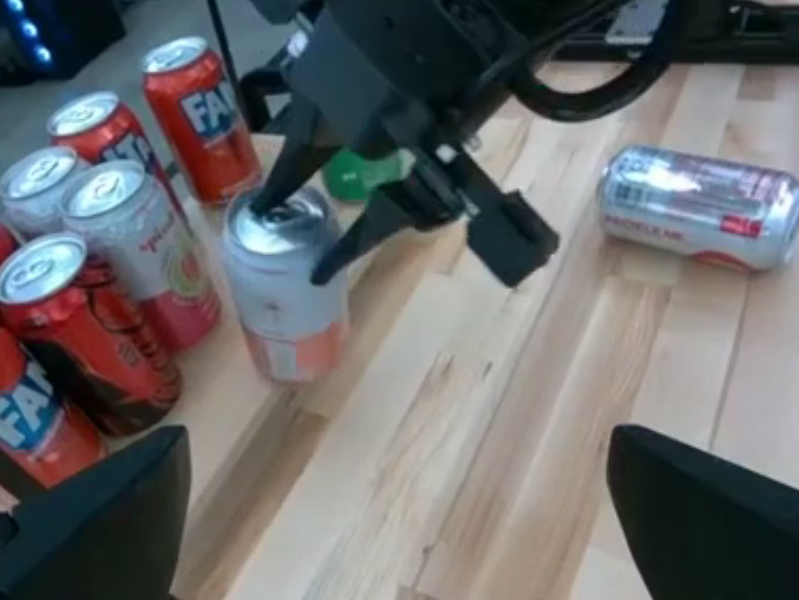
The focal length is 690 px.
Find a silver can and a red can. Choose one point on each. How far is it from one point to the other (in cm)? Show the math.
Silver can: pixel (715, 210), depth ≈ 43.7 cm
Red can: pixel (187, 87), depth ≈ 50.7 cm
Gap across the image ≈ 36.8 cm
Depth gap = 50.7 - 43.7 = 7.0 cm
Distance = √(gap across the image² + depth gap²) = √(36.8² + 7.0²) = 37.5 cm
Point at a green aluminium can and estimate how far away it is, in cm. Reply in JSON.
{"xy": [352, 174], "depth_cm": 52.4}
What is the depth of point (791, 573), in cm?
7.0
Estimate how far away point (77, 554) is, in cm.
7.0
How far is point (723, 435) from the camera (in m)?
0.390
